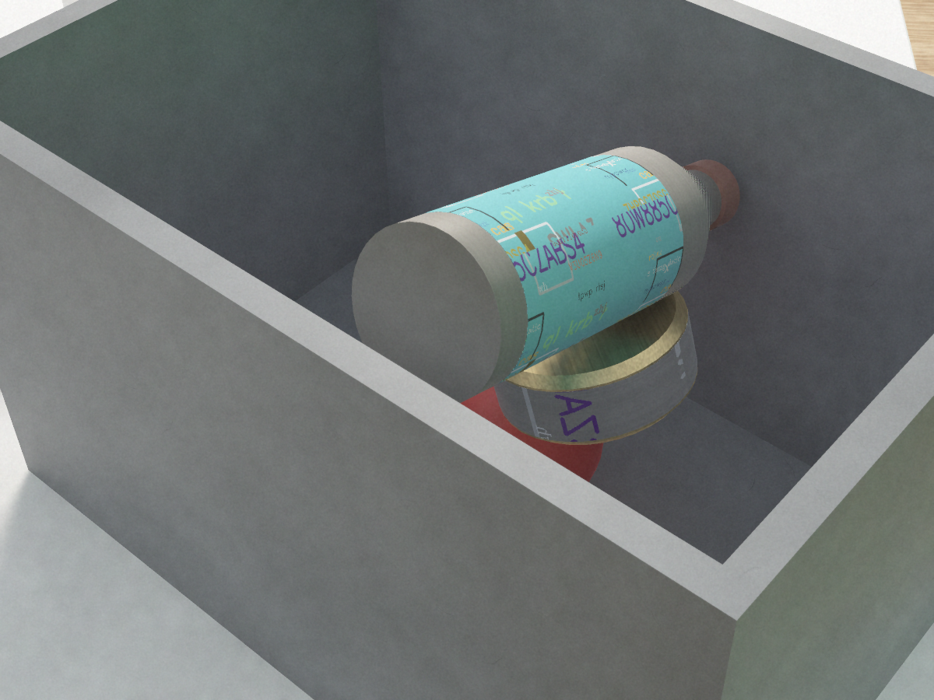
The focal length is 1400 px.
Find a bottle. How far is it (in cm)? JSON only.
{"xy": [535, 265], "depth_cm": 46.0}
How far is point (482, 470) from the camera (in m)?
0.397
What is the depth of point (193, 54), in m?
0.630
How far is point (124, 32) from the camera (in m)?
0.594
